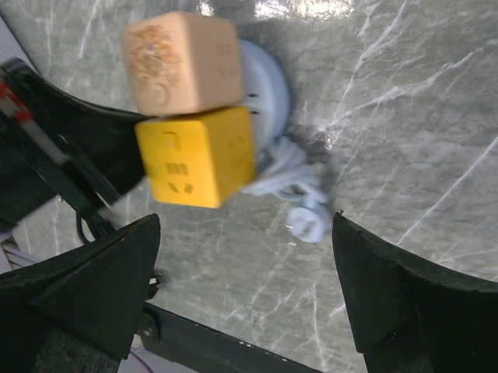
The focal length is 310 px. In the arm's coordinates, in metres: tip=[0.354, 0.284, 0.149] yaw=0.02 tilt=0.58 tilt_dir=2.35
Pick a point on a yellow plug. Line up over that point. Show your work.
Yellow plug: pixel (198, 155)
Spot straight below the gripper: (316, 142)
Gap right in the image: about -0.051 m
Gap up in the image: about 0.014 m (measured parallel to the ground, though from here the point appears below the landing spot)
Image right, in the arm's axes = (cos(yaw), sin(yaw)) = (cos(0.02), sin(0.02)) = (1.000, 0.020)
Image up, in the arm's axes = (-sin(yaw), cos(yaw)) = (-0.020, 1.000)
Move = gap right * image right + gap up * image up = -0.051 * (1.000, 0.020) + 0.014 * (-0.020, 1.000) = (-0.051, 0.013) m
Goal = tip + move = (0.354, 0.284) + (-0.051, 0.013) = (0.303, 0.297) m
Distance to move = sqrt((-0.051)^2 + 0.013^2) = 0.053 m
Lined up before the move (within 0.02 m)? 0.053 >= 0.02, so no
